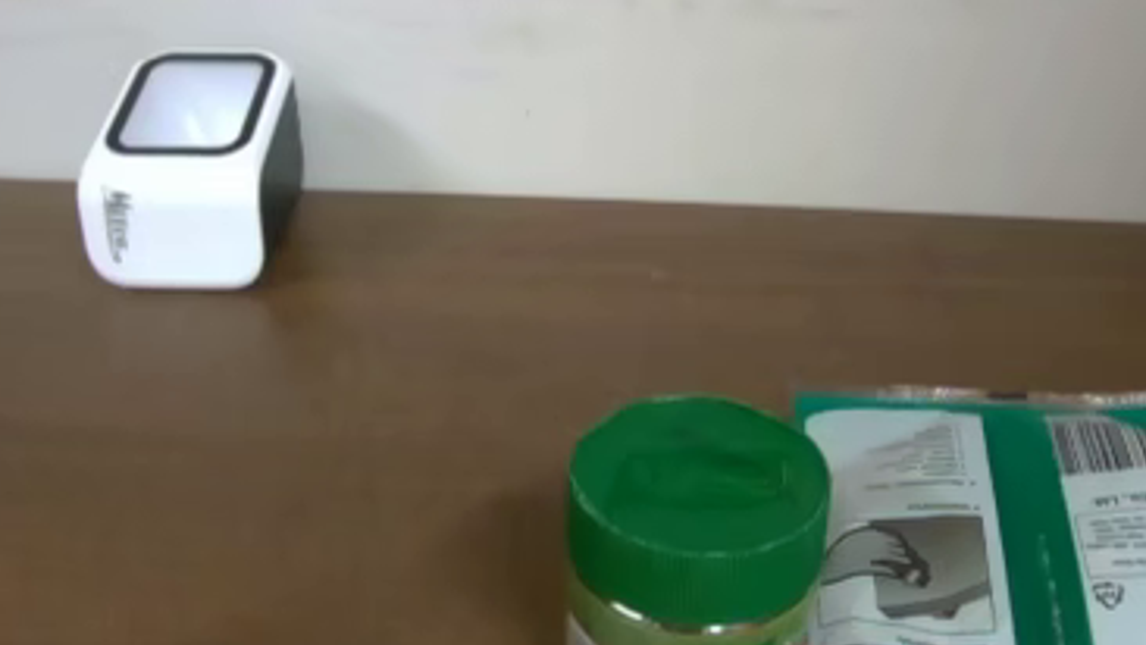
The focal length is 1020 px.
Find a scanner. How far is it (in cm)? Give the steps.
Pixel: (189, 167)
Opposite edges: (79, 170), (302, 170)
Apparent size = 302 - 79 = 223 px
Real size ≈ 11.3 cm
Distance = focal length * real size / apparent size = 1020 * 11.3 / 223 = 51.7 cm
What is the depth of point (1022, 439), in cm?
33.7
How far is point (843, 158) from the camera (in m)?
0.60
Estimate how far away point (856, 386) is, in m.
0.45
